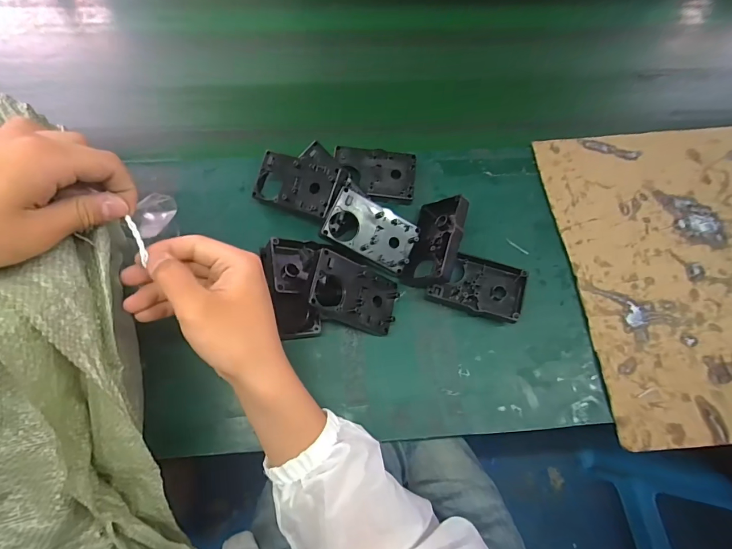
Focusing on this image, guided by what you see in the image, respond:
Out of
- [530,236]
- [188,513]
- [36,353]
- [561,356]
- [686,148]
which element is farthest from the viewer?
[188,513]

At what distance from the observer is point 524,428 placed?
1.336ft

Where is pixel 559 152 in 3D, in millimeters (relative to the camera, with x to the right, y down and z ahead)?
(257, -162, 533)

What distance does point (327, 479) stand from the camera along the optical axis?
1.018 feet

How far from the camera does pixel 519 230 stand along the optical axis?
489mm

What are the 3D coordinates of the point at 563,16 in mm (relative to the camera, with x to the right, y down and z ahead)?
(341, -446, 694)

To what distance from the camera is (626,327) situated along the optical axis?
1.477 ft

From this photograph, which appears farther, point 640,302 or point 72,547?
point 640,302

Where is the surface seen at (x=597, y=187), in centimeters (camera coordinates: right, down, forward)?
(29.9, -11.2, 51.8)

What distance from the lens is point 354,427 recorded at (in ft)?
1.153

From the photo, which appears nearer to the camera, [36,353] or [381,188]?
[36,353]

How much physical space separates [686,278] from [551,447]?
825 mm

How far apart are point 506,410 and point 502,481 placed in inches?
36.67

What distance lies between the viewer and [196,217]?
0.450m

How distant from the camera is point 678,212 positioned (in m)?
0.514

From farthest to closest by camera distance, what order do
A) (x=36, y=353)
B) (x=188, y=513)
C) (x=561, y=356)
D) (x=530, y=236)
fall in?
1. (x=188, y=513)
2. (x=530, y=236)
3. (x=561, y=356)
4. (x=36, y=353)

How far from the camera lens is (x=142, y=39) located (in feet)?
2.038

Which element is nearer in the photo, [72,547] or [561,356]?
[72,547]

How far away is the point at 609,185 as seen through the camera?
1.718 feet

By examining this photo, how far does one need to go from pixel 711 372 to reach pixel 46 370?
0.629 metres

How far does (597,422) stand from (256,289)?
0.378 metres

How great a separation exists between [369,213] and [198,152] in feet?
0.831

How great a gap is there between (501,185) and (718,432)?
35.6 centimetres
